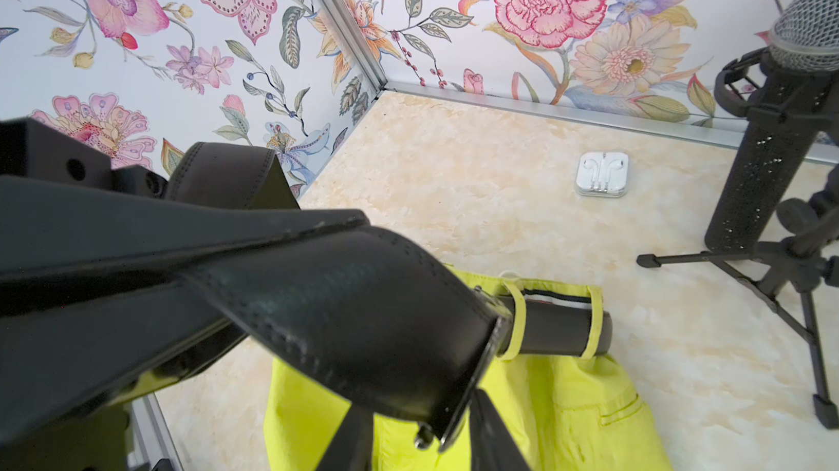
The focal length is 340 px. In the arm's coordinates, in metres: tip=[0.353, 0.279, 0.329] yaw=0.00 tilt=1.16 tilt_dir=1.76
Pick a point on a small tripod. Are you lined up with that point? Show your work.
Small tripod: pixel (809, 224)
Spot straight below the gripper: (422, 414)
Gap right in the picture ~ 0.195 m
Gap up in the picture ~ 0.112 m
Picture right, in the arm's axes = (cos(yaw), sin(yaw)) = (cos(0.00), sin(0.00)) = (1.000, 0.000)
Picture up, in the arm's axes = (-sin(yaw), cos(yaw)) = (0.000, 1.000)
Move = gap right * picture right + gap up * picture up = 0.195 * (1.000, 0.000) + 0.112 * (0.000, 1.000) = (0.195, 0.112) m
Target = tip + move = (0.353, 0.279) + (0.195, 0.112) = (0.548, 0.391) m
Distance to move = sqrt(0.195**2 + 0.112**2) = 0.225 m
Lined up (within 0.02 m)? 0.225 >= 0.02, so no
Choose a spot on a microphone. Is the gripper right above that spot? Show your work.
Microphone: pixel (782, 118)
Spot straight below the gripper: (422, 414)
Gap right in the picture ~ 0.201 m
Gap up in the picture ~ 0.168 m
Picture right, in the arm's axes = (cos(yaw), sin(yaw)) = (cos(0.00), sin(0.00)) = (1.000, 0.000)
Picture up, in the arm's axes = (-sin(yaw), cos(yaw)) = (0.000, 1.000)
Move = gap right * picture right + gap up * picture up = 0.201 * (1.000, 0.000) + 0.168 * (0.000, 1.000) = (0.201, 0.168) m
Target = tip + move = (0.353, 0.279) + (0.201, 0.168) = (0.554, 0.447) m
Distance to move = sqrt(0.201**2 + 0.168**2) = 0.262 m
Lined up (within 0.02 m)? 0.262 >= 0.02, so no
